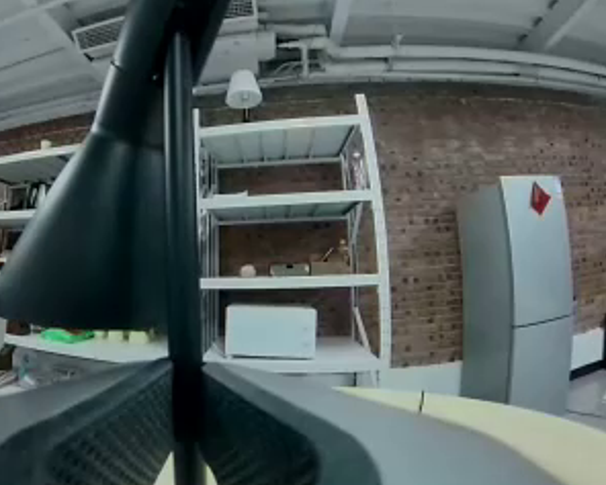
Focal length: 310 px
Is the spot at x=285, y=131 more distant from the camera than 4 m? No
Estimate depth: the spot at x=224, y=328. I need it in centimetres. Roughly 208.4 cm
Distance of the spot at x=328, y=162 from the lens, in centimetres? Roughly 227.5 cm
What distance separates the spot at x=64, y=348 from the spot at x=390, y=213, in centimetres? Roughly 231.6 cm
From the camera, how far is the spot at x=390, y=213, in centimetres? Roughly 231.1 cm
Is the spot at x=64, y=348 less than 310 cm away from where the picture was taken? Yes
